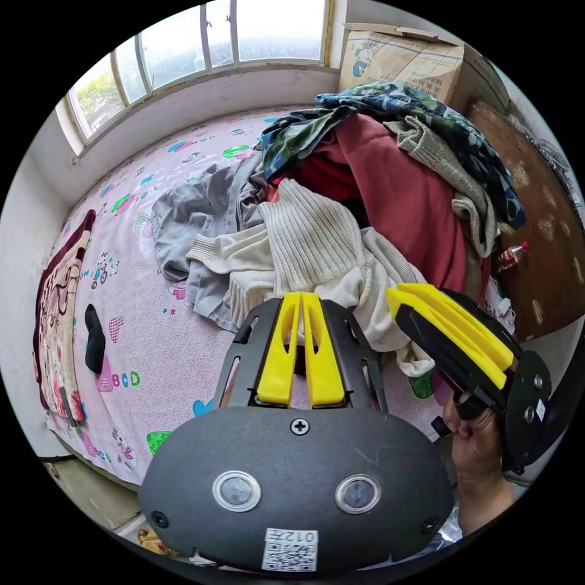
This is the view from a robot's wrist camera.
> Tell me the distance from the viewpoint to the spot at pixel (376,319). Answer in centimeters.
The spot at pixel (376,319) sits about 25.3 cm away.
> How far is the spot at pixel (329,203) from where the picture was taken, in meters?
About 0.279 m.
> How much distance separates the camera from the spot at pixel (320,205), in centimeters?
It's 28.3 cm away.
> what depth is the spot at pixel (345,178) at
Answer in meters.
Somewhere near 0.263 m.
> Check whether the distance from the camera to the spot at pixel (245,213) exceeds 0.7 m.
nope
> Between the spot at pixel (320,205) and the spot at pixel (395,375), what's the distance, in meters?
It's about 0.442 m.
